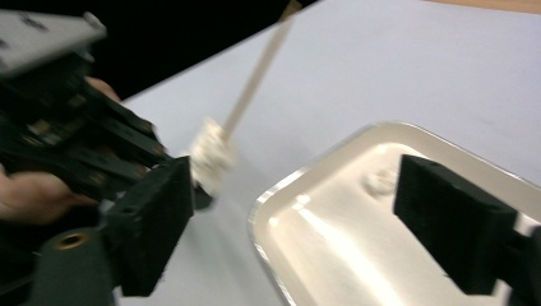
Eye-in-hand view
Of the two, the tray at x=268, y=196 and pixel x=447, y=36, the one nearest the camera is the tray at x=268, y=196.
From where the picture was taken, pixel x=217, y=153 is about 159 mm away.
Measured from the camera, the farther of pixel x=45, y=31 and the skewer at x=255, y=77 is the skewer at x=255, y=77.
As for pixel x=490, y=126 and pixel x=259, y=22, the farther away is pixel x=259, y=22.
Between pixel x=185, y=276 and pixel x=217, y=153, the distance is 103 mm.
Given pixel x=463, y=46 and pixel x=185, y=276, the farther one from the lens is pixel x=463, y=46.
